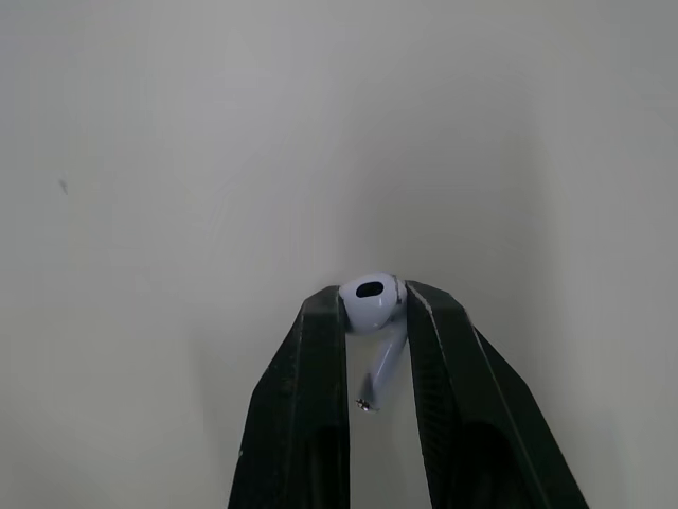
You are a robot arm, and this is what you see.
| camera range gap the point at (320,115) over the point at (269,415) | 1.8 inches |
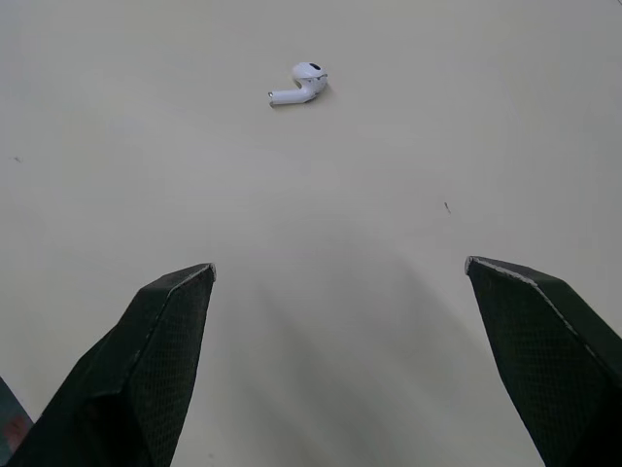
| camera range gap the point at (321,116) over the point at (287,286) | 1.1 inches |
